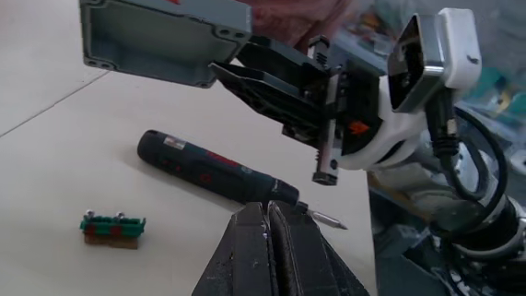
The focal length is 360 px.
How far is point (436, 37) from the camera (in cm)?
18.2
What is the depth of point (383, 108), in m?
0.221
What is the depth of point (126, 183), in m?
0.334
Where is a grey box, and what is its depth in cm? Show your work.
Position in the image: (137, 32)
Opposite edges: (80, 10), (240, 47)
Span in the image = √((240 − 80)² + (47 − 10)²) = 164 px
Actual span ≈ 7.7 cm
Depth = focal length × actual span / span in the image = 360 × 7.7 / 164 = 16.9 cm
